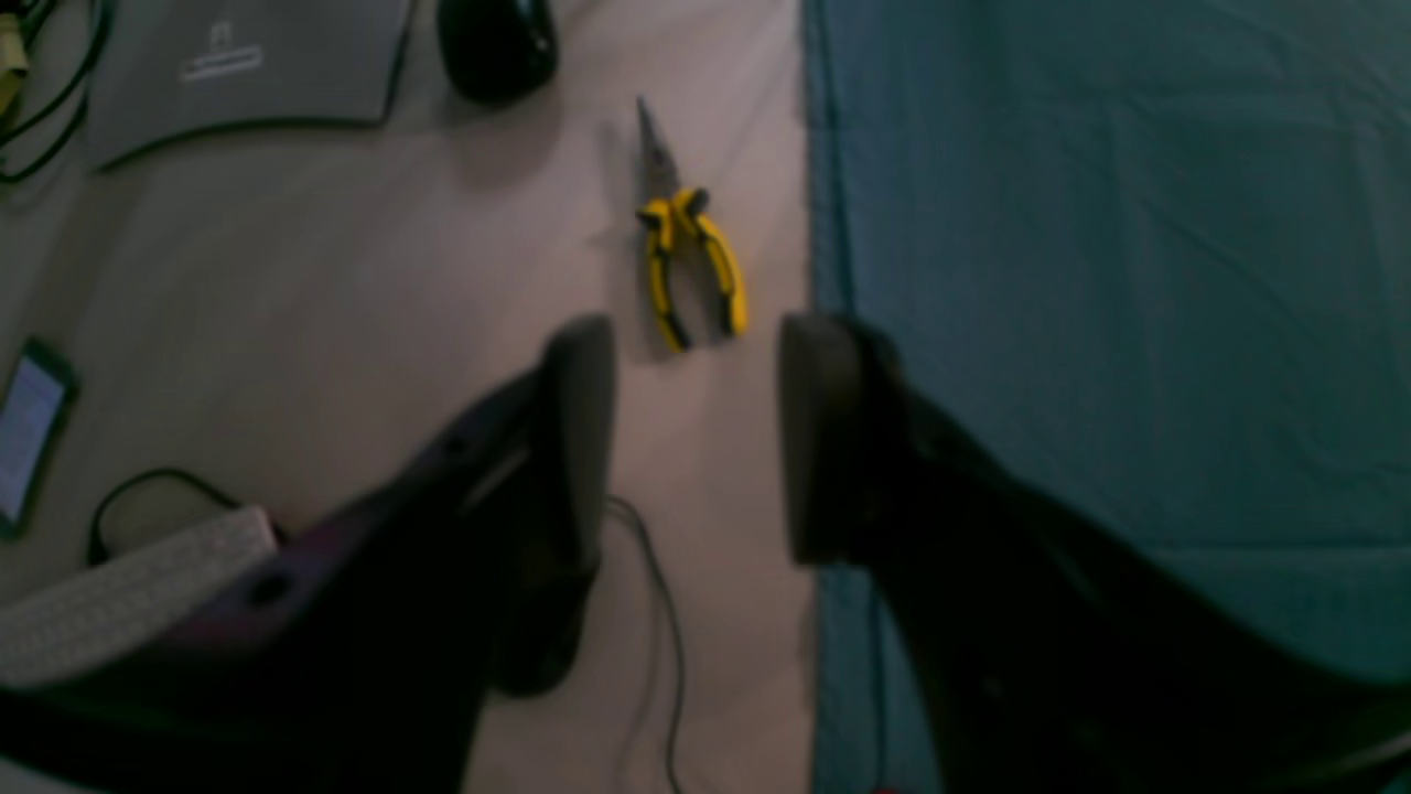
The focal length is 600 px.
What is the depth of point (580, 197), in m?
0.387
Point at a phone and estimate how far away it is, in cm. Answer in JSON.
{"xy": [28, 430], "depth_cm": 44.5}
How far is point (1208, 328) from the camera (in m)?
0.318
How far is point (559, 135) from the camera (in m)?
0.395
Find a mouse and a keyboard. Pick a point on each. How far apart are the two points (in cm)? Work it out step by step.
Mouse: at (496, 46), depth ≈ 37.5 cm
Keyboard: at (121, 597), depth ≈ 37.6 cm
Offset in the image plane ≈ 42.4 cm
Depth offset = 37.6 - 37.5 = 0.1 cm
Straight-line distance = √(offset in the image plane² + depth offset²) = √(42.4² + 0.1²) = 42.4 cm
